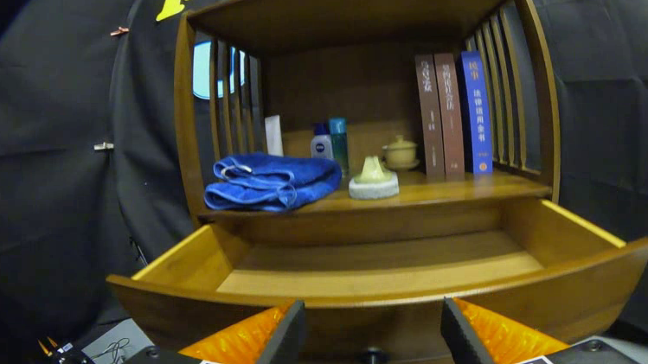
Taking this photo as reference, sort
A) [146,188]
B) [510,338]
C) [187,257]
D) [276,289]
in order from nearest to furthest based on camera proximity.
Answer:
[510,338] → [187,257] → [276,289] → [146,188]

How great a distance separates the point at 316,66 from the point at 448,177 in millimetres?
458

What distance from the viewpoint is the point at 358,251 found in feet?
1.517

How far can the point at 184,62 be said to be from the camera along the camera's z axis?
37.9 centimetres

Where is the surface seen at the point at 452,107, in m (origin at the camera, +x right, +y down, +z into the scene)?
(0.235, -0.163, 0.473)

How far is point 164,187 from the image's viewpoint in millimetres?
1160

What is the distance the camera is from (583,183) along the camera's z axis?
2.045 ft

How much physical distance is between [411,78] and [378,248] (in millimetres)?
472

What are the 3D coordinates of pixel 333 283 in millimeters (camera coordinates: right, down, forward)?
(9, 164, 376)

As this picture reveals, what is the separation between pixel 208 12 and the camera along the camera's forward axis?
13.59 inches

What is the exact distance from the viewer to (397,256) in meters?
0.424

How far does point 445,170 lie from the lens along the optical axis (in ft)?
1.648

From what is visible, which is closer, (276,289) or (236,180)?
(276,289)

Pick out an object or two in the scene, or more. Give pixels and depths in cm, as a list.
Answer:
- open drawer (380,274): 38.1 cm

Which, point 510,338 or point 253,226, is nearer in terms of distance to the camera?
point 510,338

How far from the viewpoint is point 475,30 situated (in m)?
0.475

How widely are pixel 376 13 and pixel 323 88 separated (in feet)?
0.931

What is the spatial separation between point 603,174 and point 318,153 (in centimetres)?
85.3
